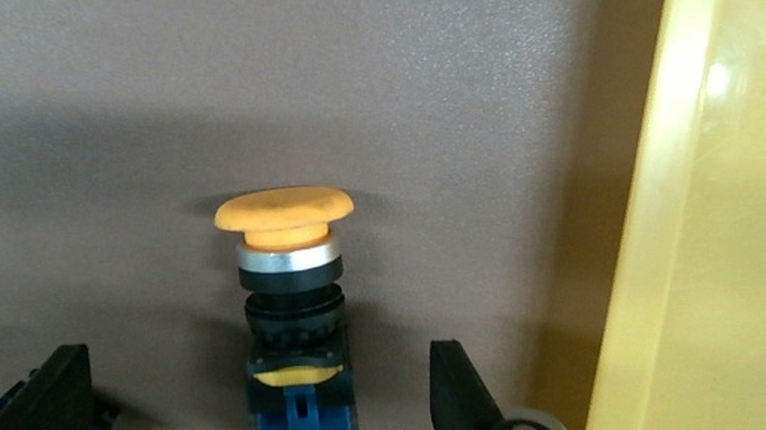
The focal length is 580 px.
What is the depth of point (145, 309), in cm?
18.4
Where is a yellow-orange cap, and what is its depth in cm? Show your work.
Position in the image: (276, 220)
Opposite edges: (215, 218), (339, 218)
Apparent size = 339 − 215 = 124 px
Actual size ≈ 3.3 cm
Depth = focal length × actual size ÷ apparent size = 580 × 3.3 ÷ 124 = 15.4 cm
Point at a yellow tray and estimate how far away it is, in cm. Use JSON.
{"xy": [686, 369], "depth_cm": 17.9}
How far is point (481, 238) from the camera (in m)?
0.178
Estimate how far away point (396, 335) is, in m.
0.181
